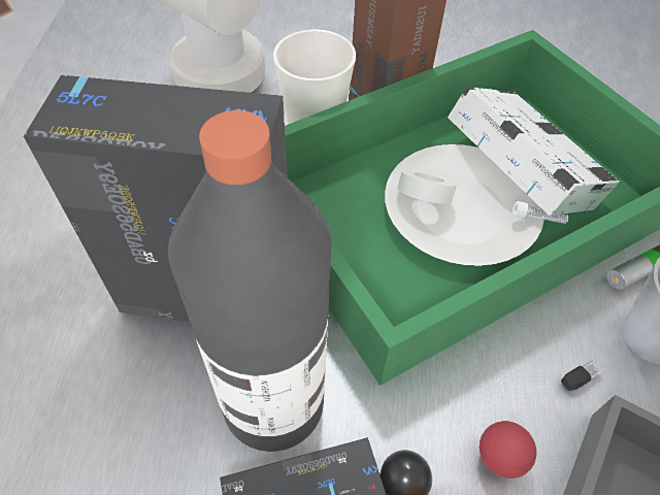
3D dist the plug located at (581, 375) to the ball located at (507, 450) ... 115 mm
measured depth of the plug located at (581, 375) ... 511 mm
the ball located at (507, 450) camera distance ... 442 mm
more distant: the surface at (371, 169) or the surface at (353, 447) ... the surface at (371, 169)
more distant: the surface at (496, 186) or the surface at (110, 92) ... the surface at (496, 186)
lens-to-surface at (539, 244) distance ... 603 mm
